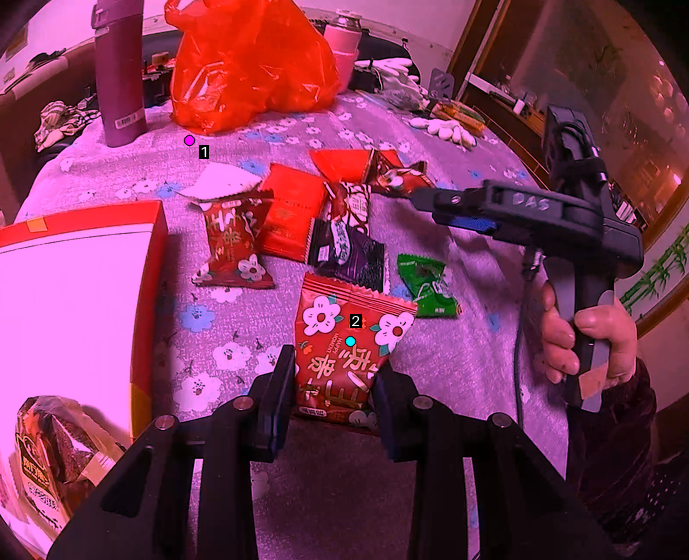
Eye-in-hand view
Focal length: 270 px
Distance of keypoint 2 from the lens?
10.1 cm.

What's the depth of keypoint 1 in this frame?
24.8 cm.

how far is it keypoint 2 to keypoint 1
30.3 cm.

